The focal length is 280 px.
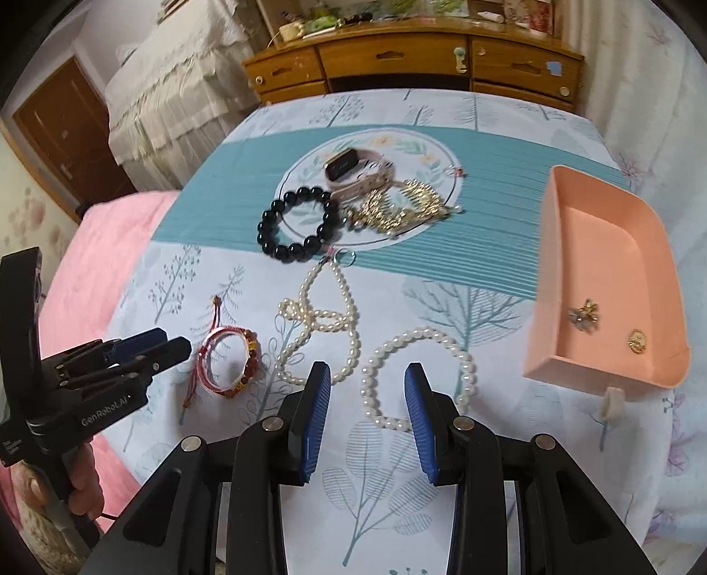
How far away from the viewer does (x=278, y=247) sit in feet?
0.799

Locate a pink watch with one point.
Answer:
(359,171)

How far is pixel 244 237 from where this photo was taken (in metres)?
0.283

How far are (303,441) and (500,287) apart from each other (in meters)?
0.178

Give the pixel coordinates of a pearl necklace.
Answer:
(327, 319)

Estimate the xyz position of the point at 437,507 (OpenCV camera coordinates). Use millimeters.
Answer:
(52, 137, 127)

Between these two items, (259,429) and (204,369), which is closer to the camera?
(259,429)

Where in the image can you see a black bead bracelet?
(301, 224)

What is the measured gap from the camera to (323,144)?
1.114 feet

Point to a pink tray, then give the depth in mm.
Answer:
[548, 283], 150 mm

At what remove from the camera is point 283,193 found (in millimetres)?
303

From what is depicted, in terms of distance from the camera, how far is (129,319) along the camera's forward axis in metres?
0.284

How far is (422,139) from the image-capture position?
0.979ft

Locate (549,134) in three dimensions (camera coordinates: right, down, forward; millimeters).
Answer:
(266, -218, 267)

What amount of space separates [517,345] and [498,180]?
0.563 feet

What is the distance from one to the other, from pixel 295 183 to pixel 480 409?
295 millimetres

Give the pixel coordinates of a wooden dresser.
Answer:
[412,62]

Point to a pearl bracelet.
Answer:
(467, 367)

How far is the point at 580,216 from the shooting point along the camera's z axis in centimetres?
19.4

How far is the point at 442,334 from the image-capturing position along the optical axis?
0.181 m

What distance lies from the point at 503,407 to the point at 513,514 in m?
0.077

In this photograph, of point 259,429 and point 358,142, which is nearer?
point 259,429

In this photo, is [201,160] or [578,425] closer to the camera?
[578,425]
